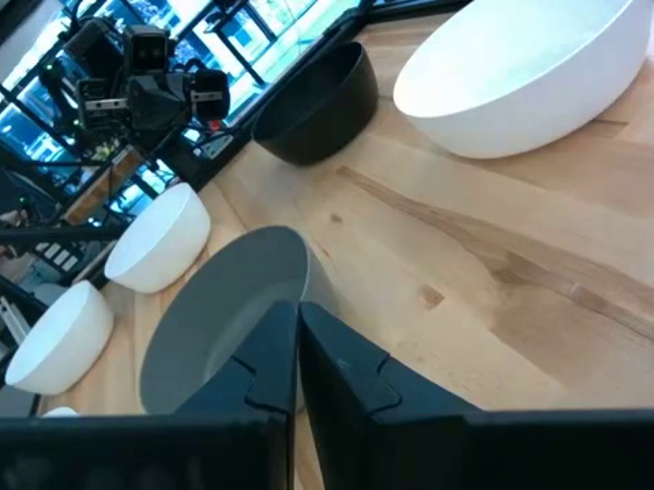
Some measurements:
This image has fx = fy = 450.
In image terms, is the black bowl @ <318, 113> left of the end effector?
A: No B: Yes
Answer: A
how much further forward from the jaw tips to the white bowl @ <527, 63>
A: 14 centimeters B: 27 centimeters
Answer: B
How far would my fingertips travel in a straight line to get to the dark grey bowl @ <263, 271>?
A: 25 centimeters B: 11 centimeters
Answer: A
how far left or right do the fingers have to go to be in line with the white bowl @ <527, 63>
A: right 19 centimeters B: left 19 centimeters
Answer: A
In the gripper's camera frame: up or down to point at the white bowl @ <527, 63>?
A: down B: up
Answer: B
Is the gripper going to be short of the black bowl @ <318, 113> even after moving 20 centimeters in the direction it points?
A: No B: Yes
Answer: B
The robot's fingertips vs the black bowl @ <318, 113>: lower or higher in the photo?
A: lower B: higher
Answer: A
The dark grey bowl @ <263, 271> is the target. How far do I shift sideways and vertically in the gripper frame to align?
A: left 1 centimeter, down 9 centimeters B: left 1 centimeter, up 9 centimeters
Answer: A
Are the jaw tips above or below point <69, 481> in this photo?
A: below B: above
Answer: B
